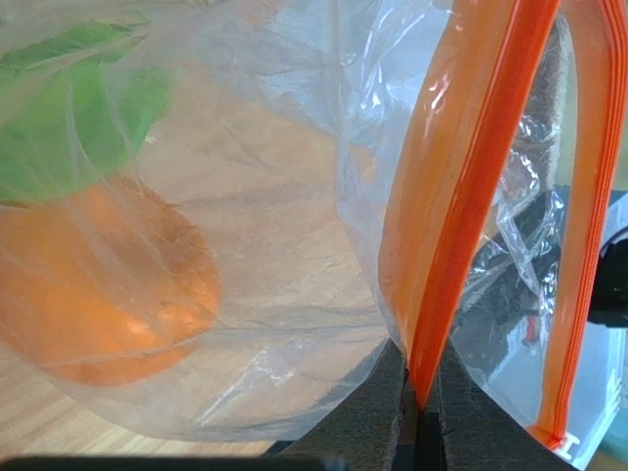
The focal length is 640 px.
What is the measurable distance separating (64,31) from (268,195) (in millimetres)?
116

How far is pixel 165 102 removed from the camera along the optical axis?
1.025 feet

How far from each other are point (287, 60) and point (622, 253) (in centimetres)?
43.6

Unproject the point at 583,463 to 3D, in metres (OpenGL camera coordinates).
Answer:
(0.462, -0.393, -1.015)

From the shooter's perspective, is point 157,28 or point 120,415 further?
point 120,415

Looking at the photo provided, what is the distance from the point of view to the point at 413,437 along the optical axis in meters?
0.09

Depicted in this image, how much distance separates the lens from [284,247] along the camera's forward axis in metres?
0.35

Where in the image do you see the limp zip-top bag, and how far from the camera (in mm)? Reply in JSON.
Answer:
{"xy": [276, 78], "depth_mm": 321}

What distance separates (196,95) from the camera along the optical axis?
318 millimetres

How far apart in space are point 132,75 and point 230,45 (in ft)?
0.16

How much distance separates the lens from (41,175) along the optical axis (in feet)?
0.94

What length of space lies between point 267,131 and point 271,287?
3.33 inches

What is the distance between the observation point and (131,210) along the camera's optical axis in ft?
1.02

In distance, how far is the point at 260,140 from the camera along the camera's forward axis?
1.086ft

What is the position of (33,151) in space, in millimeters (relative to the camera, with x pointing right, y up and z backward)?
(-113, 34, -284)

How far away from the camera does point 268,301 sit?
14.02 inches

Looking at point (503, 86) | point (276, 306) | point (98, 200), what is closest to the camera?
point (503, 86)

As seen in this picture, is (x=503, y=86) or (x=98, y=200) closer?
(x=503, y=86)
